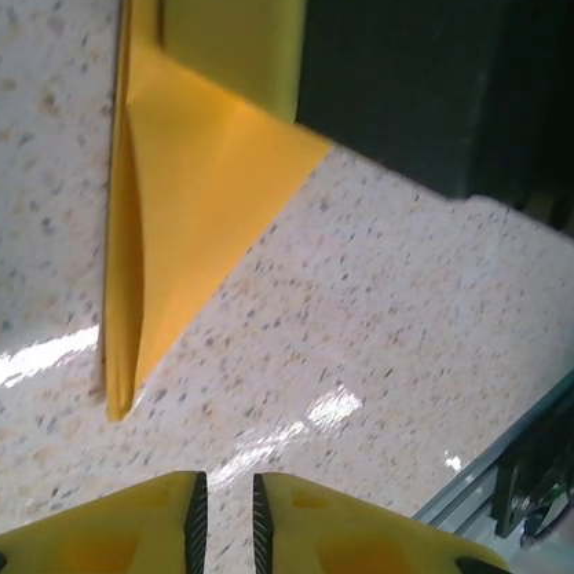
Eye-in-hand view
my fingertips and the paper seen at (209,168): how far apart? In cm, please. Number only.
7.9
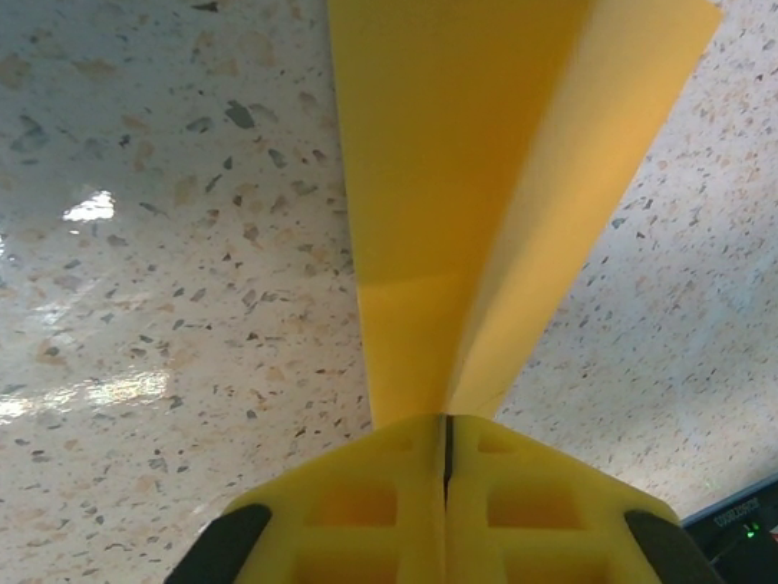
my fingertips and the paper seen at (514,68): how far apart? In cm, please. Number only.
6.7
